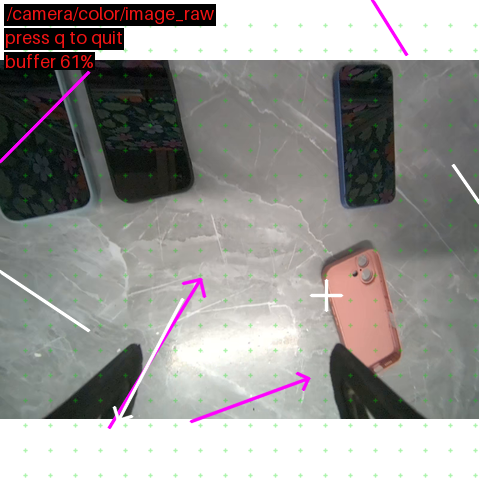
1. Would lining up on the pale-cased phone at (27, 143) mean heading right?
nope
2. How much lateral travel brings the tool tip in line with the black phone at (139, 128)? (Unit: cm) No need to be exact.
left: 9
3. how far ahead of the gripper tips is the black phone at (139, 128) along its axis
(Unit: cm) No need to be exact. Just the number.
15
